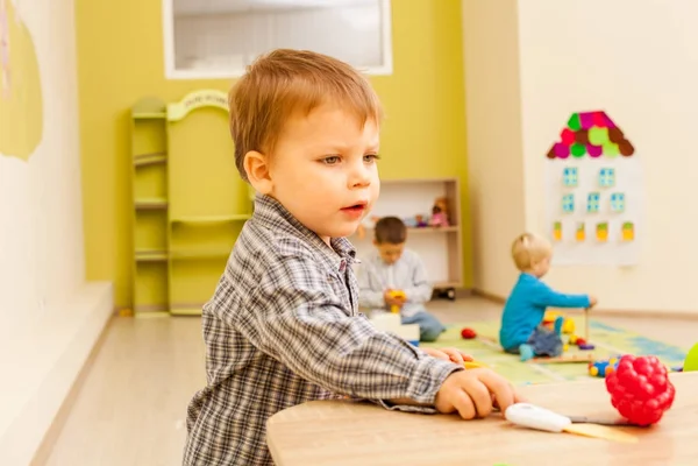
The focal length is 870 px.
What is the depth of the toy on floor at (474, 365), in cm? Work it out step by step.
Endpoints: (464, 365), (485, 364)
True size ≈ 2.5 cm
Size in the image = √((485 - 464)² + (365 - 364)²) = 21 px
Distance from the camera = focal length · true size / size in the image = 870 · 2.5 / 21 = 103.6 cm
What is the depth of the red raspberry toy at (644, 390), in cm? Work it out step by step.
Endpoints: (640, 355), (640, 426)
True size ≈ 6.2 cm
Size in the image = 426 - 355 = 71 px
Distance from the camera = focal length · true size / size in the image = 870 · 6.2 / 71 = 76.0 cm
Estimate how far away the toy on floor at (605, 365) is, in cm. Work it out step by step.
Endpoints: (588, 370), (617, 364)
True size ≈ 10.9 cm
Size in the image = √((617 - 588)² + (370 - 364)²) = 30 px
Distance from the camera = focal length · true size / size in the image = 870 · 10.9 / 30 = 316.1 cm
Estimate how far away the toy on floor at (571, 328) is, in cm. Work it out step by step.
Endpoints: (542, 324), (588, 324)
True size ≈ 22.5 cm
Size in the image = 588 - 542 = 46 px
Distance from the camera = focal length · true size / size in the image = 870 · 22.5 / 46 = 425.5 cm
